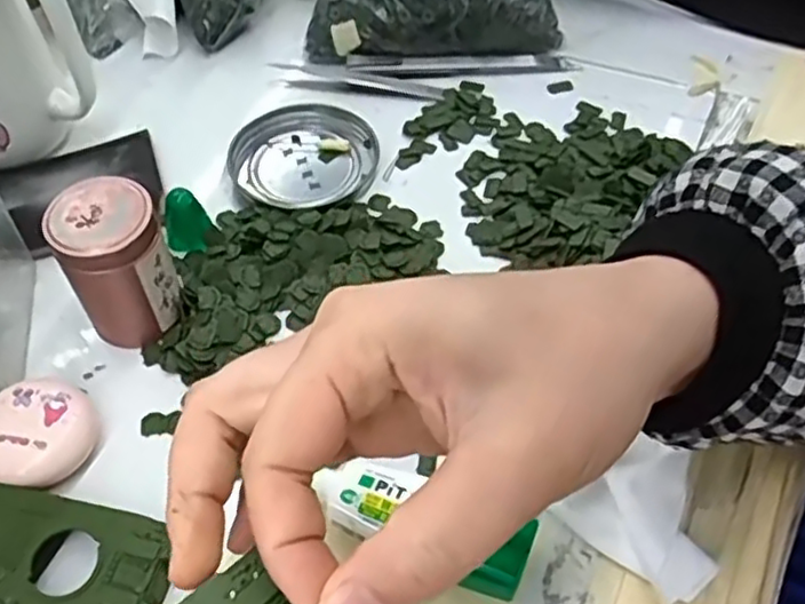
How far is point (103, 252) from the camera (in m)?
0.311
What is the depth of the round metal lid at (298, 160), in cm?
40.7
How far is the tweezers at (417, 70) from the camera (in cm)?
43.6
